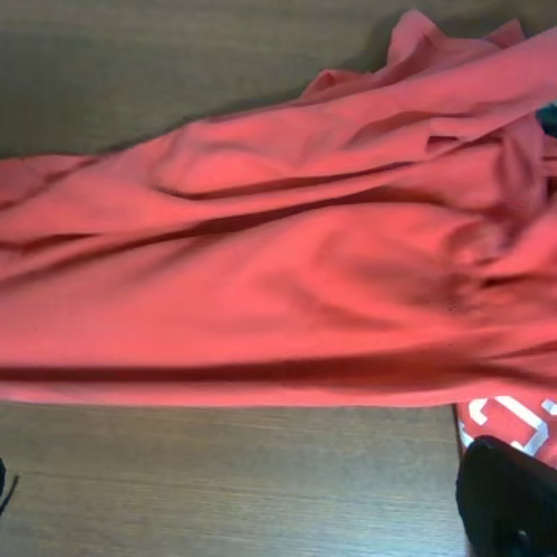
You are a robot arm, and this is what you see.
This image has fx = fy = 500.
Q1. Would you say the red cloth located at [327, 252] is left or right of the gripper? Return JSON.
A1. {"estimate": "right"}

Q2. Still short of the red cloth located at [327, 252] after the jaws advance 59 cm straight ahead? Return JSON.
A2. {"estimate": false}

